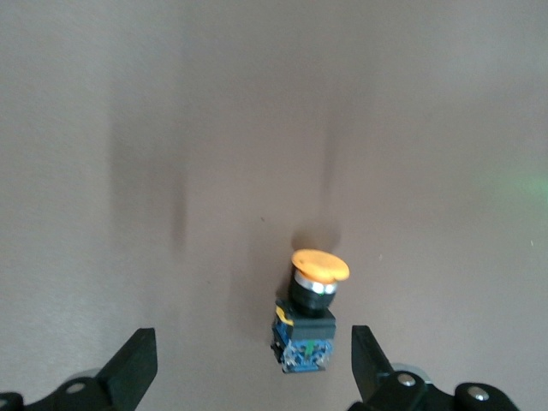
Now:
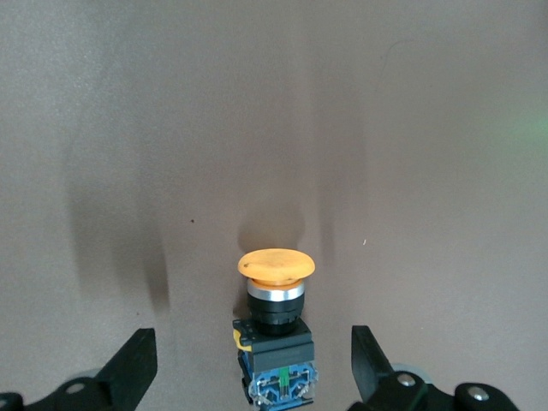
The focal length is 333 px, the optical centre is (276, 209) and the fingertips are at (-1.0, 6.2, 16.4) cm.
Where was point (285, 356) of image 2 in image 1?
[314, 332]
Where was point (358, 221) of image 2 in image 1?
[380, 240]
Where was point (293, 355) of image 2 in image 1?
[319, 333]
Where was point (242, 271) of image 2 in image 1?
[297, 265]
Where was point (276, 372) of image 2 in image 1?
[305, 343]
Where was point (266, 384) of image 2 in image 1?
[296, 351]
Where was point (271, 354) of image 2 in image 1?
[304, 329]
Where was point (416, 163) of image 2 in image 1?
[431, 203]
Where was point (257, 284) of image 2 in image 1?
[304, 276]
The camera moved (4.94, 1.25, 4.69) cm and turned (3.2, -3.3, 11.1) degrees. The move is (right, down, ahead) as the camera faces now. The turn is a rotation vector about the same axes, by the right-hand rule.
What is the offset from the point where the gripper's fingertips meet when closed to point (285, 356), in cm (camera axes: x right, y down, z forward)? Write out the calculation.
In image 1: (314, 332)
Lens distortion: small
With the camera's turn undone = (314, 332) rotated by (-3.2, 3.3, -11.1) degrees = (360, 343)
Parallax in x = 360 - 285 = 75 px
Pixels from centre = 360 - 276 = 84 px
Depth = (focal length · move right - pixels from centre · move ahead) / parallax = (333 · 4.94 - 84 · 4.69) / 75 = (1645.02 - 393.96) / 75 = 1251.06 / 75 = 16.7 cm
Right of the camera = (x - centre x) · depth / focal length = (285 - 276) · 16.7 / 333 = 0.5 cm
Down from the camera = (y - centre y) · depth / focal length = (356 - 209) · 16.7 / 333 = 7.4 cm
From the fingertips = (right, down, depth) - fingertips = (0.5, 7.4, 16.7) - (-1.0, 6.2, 16.4) = (1.5, 1.2, 0.3) cm
Between the fingers? maybe
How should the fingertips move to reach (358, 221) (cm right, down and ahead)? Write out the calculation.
In image 1: (380, 240)
Lens distortion: small
With the camera's turn undone = (380, 240) rotated by (-3.2, 3.3, -11.1) degrees = (408, 237)
Parallax in x = 408 - 358 = 50 px
Pixels from centre = 408 - 276 = 132 px
Depth = (focal length · move right - pixels from centre · move ahead) / parallax = (333 · 4.94 - 132 · 4.69) / 50 = (1645.02 - 619.08) / 50 = 1025.94 / 50 = 20.5 cm
Right of the camera = (x - centre x) · depth / focal length = (358 - 276) · 20.5 / 333 = 5.0 cm
Down from the camera = (y - centre y) · depth / focal length = (221 - 209) · 20.5 / 333 = 0.7 cm
From the fingertips = (right, down, depth) - fingertips = (5.0, 0.7, 20.5) - (-1.0, 6.2, 16.4) = (6.0, -5.5, 4.1) cm
Between the fingers? no
